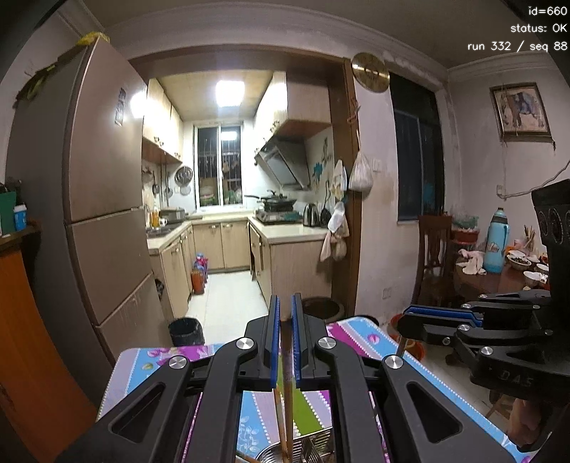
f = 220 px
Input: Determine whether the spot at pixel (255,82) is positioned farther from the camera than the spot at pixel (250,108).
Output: No.
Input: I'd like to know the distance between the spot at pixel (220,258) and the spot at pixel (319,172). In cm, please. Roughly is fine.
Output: 184 centimetres.
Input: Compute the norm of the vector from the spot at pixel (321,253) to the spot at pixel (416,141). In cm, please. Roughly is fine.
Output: 132 centimetres.
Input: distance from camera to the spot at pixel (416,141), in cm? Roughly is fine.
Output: 153 centimetres.
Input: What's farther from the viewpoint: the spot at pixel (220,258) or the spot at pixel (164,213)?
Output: The spot at pixel (220,258).
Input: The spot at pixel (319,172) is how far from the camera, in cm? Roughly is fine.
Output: 191 centimetres.
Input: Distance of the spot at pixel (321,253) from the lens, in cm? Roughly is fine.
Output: 160 centimetres.
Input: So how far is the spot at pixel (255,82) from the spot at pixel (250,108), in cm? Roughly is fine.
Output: 79 centimetres.
